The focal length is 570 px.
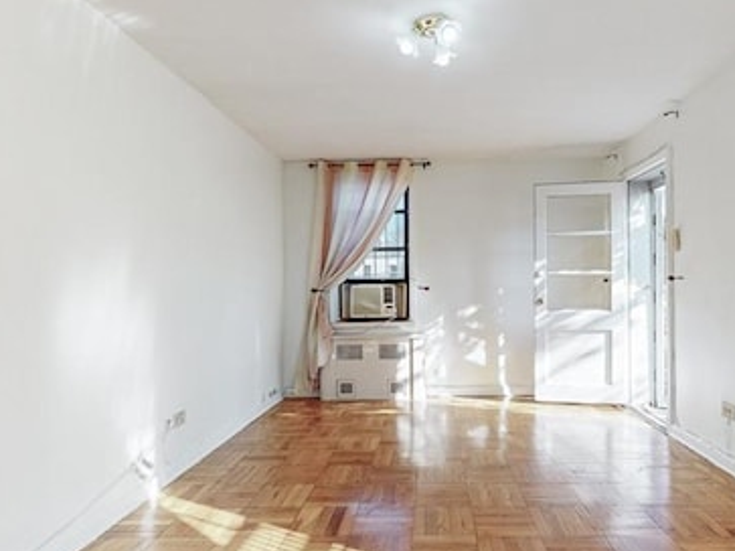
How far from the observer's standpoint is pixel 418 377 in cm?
524

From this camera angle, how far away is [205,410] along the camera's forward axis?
3718 mm

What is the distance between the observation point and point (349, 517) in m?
2.56

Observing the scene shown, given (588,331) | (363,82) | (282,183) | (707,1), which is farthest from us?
(282,183)

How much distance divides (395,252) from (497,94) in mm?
2315

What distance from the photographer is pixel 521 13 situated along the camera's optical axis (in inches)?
94.8

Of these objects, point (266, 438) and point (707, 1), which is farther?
point (266, 438)

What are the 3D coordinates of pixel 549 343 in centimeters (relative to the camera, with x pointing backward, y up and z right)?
(-488, -60, 163)

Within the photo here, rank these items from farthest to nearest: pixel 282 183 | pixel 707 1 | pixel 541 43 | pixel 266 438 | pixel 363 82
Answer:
pixel 282 183, pixel 266 438, pixel 363 82, pixel 541 43, pixel 707 1

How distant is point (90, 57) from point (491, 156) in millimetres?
3580

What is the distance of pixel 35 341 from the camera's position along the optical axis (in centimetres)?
218

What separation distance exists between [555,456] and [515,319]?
7.04 ft

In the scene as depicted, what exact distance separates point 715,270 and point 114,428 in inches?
127

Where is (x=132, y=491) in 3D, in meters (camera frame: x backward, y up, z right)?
(-2.80, -1.01, -1.08)

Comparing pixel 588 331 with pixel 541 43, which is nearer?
pixel 541 43

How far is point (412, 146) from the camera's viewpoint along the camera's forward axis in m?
4.90

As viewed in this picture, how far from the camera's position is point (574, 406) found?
4.73 meters

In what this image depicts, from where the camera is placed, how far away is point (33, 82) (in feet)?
7.20

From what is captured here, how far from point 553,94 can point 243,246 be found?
2.53 metres

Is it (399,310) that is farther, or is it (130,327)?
(399,310)

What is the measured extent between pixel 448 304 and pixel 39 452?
380 centimetres

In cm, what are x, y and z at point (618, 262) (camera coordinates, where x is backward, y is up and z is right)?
(-462, 11, 214)

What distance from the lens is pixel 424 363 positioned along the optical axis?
17.4 feet
